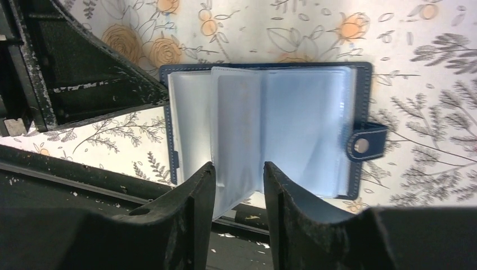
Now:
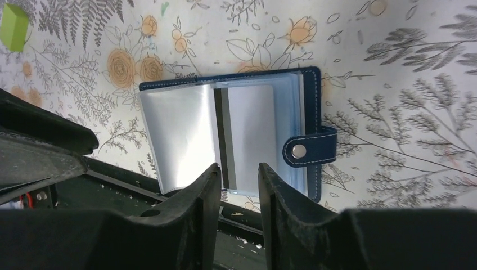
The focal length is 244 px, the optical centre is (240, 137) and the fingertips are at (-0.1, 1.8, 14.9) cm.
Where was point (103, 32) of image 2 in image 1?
[99, 2]
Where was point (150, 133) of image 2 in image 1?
[178, 121]
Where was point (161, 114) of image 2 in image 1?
[193, 101]
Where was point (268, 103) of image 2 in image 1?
[319, 95]
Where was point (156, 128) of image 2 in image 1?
[184, 117]
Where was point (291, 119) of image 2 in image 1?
[342, 114]
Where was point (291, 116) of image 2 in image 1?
[342, 111]
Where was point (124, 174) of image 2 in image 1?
[103, 179]
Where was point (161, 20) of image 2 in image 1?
out of view
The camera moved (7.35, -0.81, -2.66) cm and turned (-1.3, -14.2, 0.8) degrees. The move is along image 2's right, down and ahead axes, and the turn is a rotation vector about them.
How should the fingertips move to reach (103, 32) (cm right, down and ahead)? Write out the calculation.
Same point in image 1: (99, 2)
Lens distortion: small
Without the rotation = (99, 2) rotated by (1.3, 14.2, -0.8) degrees = (168, 10)
Parallax in x = 168 - 103 = 65 px
Pixels from centre = 168 - 240 = -72 px
Depth = (focal length × move right - pixels from centre × move ahead) / parallax = (244 × 7.35 - (-72) × (-2.66)) / 65 = (1793.4 - 191.52) / 65 = 1601.88 / 65 = 24.6 cm
Right of the camera ≈ -14.0 cm
Down from the camera ≈ -10.8 cm
From the fingertips = (right, down, depth) - fingertips = (-14.0, -10.8, 24.6) - (-0.1, 1.8, 14.9) = (-13.9, -12.6, 9.7) cm
Between the fingers? no
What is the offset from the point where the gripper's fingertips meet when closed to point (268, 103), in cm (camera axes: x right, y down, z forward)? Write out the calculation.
Same point in image 1: (319, 95)
Lens distortion: small
Without the rotation = (319, 95) rotated by (1.3, 14.2, -0.8) degrees = (393, 82)
Parallax in x = 393 - 268 = 125 px
Pixels from centre = 393 - 240 = 153 px
Depth = (focal length × move right - pixels from centre × move ahead) / parallax = (244 × 7.35 - 153 × (-2.66)) / 125 = (1793.4 - (-406.98)) / 125 = 2200.38 / 125 = 17.6 cm
Right of the camera = (x - centre x) × depth / focal length = (268 - 240) × 17.6 / 244 = 2.0 cm
Down from the camera = (y - centre y) × depth / focal length = (103 - 137) × 17.6 / 244 = -2.5 cm
From the fingertips = (right, down, depth) - fingertips = (2.0, -2.5, 17.6) - (-0.1, 1.8, 14.9) = (2.1, -4.3, 2.7) cm
Between the fingers? no
